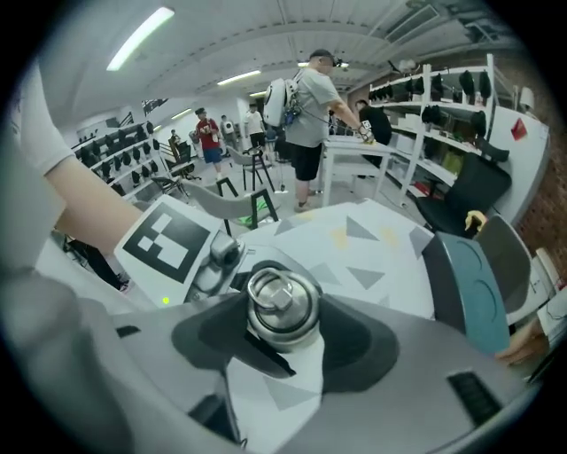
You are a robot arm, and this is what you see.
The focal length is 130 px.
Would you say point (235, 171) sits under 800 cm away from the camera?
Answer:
Yes
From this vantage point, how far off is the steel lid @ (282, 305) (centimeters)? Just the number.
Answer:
8.5
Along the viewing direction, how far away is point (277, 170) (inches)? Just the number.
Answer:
111.8
